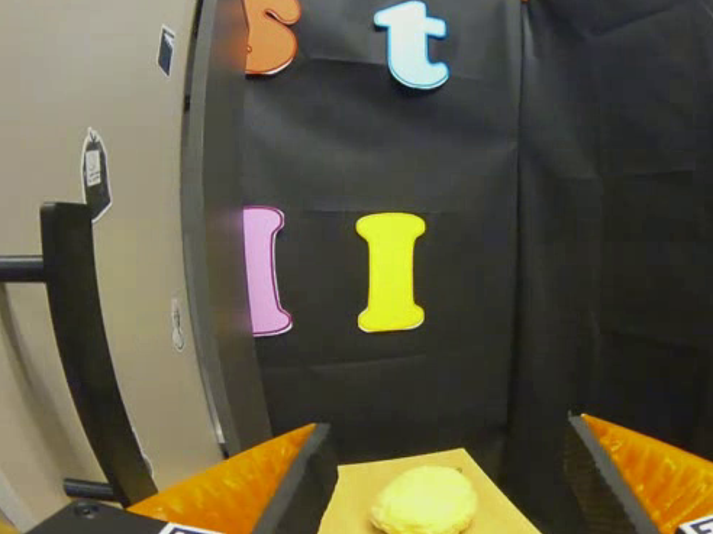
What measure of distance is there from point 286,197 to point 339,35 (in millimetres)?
495

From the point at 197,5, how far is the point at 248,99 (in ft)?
2.04

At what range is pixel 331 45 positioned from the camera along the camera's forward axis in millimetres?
1045

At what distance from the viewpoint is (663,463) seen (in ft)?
0.31

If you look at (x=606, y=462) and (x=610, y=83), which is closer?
(x=606, y=462)

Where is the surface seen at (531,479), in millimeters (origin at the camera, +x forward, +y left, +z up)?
(1145, -464, -715)

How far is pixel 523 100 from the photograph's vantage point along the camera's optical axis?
1171 millimetres

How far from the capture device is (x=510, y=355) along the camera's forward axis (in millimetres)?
1254

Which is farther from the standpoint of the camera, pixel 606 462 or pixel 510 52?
pixel 510 52

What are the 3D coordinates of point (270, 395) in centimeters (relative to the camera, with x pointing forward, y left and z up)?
(107.7, 21.6, -35.4)

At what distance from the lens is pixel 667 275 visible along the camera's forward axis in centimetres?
70.2

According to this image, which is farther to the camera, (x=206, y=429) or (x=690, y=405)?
(x=690, y=405)

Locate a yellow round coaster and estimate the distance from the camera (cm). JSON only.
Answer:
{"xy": [423, 502], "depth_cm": 63.1}

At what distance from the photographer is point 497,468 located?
1285mm

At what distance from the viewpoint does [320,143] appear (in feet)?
3.50

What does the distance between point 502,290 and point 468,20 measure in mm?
900

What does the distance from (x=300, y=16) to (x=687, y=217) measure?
1028 mm

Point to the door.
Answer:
(47, 90)

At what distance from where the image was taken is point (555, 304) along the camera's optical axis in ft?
3.50
